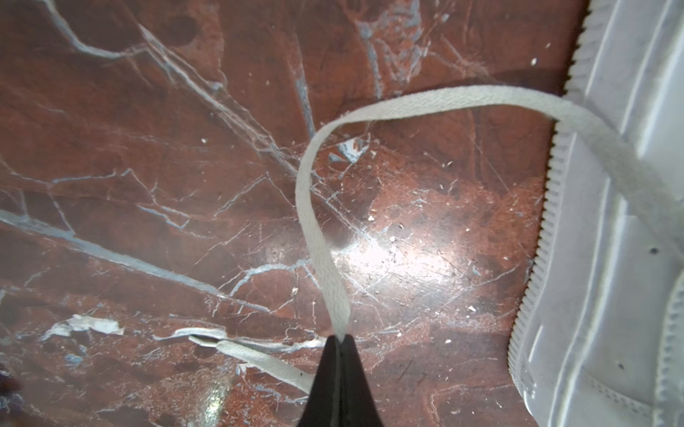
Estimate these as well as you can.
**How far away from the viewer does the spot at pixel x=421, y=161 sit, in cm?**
10.9 centimetres

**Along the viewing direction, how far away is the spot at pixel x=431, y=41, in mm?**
92 millimetres

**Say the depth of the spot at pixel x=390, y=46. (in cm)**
9.3 centimetres

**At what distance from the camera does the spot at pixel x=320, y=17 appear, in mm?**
90 millimetres

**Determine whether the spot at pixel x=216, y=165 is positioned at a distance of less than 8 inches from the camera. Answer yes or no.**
Yes

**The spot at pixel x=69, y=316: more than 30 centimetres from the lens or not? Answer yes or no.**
No

